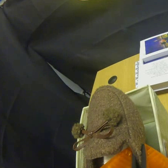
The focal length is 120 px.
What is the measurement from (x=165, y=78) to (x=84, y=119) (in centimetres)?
26.2

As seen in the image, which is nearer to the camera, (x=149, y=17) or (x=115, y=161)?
(x=115, y=161)

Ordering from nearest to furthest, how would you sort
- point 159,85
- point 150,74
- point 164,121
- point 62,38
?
point 164,121, point 159,85, point 150,74, point 62,38

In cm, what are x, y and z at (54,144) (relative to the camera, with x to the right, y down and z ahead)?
(-24.2, 43.7, 74.6)

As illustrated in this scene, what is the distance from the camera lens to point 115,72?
2.194ft

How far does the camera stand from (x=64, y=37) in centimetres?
78.2

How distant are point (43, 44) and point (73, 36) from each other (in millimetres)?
267

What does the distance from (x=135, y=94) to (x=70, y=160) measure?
810mm

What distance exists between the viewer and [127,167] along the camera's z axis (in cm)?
8.0

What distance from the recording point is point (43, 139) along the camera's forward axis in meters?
0.720

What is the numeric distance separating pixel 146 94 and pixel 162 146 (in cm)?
13.3

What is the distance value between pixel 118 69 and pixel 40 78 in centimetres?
56.7

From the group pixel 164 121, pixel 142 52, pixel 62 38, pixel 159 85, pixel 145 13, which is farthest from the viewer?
pixel 62 38

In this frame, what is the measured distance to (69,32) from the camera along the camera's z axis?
0.742m

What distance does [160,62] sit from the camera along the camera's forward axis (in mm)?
357

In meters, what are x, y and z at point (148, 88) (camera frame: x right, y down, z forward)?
(0.123, 0.009, 0.217)

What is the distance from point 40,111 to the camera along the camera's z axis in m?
0.812

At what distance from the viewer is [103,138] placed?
140mm

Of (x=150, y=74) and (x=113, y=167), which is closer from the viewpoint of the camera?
(x=113, y=167)

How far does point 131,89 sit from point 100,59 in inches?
16.06

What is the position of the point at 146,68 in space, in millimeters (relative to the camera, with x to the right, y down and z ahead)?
(211, -67, 388)

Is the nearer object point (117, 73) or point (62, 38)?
point (117, 73)

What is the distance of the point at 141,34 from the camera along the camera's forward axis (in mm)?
600
